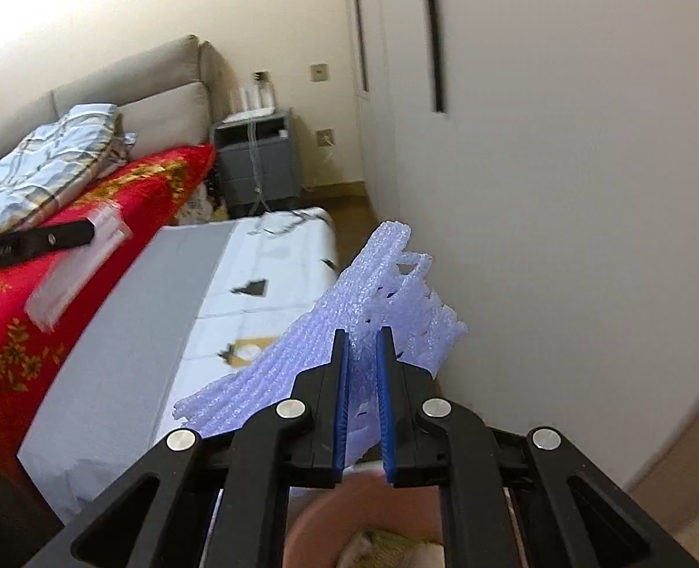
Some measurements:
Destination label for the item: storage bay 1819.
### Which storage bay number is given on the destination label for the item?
The destination label gives storage bay 1819.

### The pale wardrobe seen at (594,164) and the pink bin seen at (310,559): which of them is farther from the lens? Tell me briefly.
Probably the pink bin.

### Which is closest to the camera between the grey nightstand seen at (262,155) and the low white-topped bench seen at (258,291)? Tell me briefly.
Should be the low white-topped bench.

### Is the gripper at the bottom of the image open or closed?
The gripper is nearly closed, with only a narrow gap between its fingers.

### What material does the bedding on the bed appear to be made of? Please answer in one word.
Fabric

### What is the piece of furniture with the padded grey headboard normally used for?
It is normally used for sleeping or resting.

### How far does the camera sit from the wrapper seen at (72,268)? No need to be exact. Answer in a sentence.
It's roughly 19 cm from the lens.

